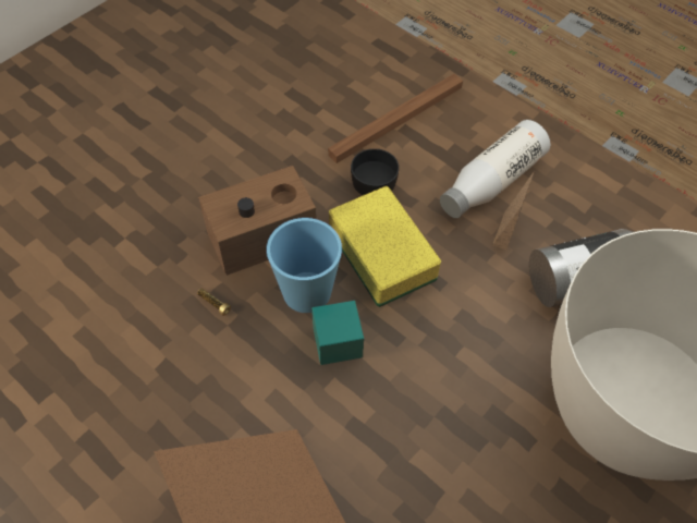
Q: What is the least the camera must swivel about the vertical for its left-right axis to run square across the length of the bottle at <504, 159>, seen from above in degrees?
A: 45 degrees.
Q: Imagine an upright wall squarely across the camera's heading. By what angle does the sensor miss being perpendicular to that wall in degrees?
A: 33 degrees.
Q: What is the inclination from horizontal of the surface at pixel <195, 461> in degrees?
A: 41 degrees.
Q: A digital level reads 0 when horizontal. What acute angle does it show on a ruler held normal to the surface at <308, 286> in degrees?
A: 7 degrees.
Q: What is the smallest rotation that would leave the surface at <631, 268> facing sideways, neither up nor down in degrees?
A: 8 degrees.
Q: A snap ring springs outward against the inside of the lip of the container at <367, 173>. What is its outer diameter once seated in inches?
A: 2.0 in.
